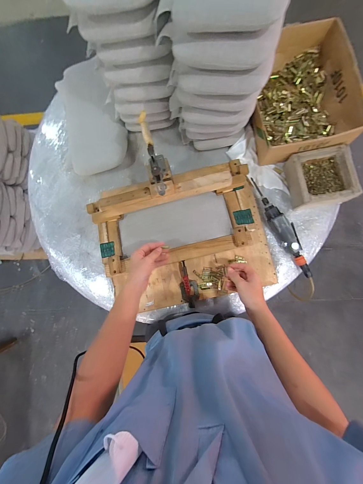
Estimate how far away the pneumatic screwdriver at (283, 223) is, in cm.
63.9
